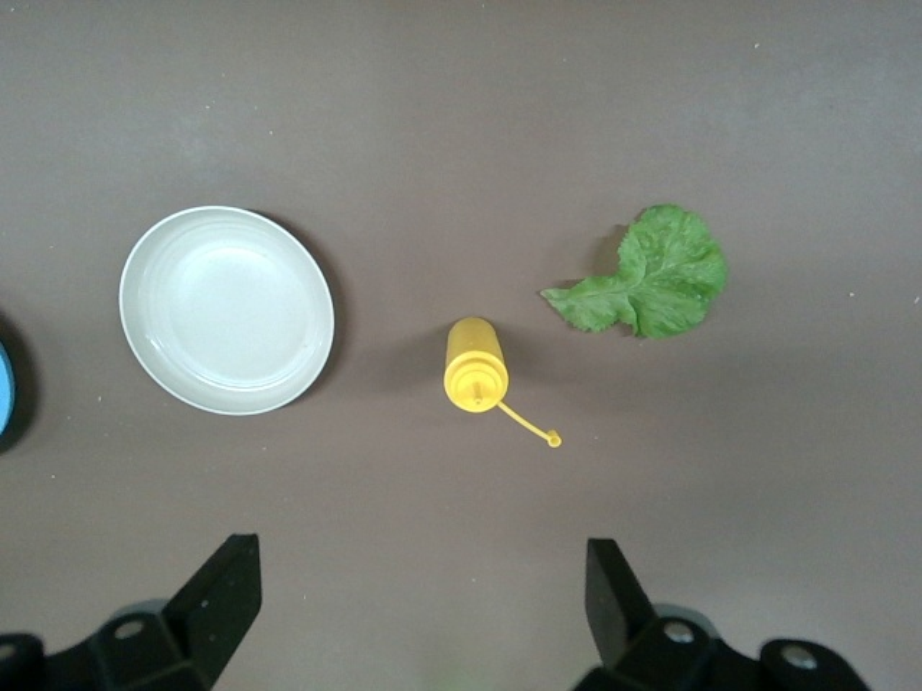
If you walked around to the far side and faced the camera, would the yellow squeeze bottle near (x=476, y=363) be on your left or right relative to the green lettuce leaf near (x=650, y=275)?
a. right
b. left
a.
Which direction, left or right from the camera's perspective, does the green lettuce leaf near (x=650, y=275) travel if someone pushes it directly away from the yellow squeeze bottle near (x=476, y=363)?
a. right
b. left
a.
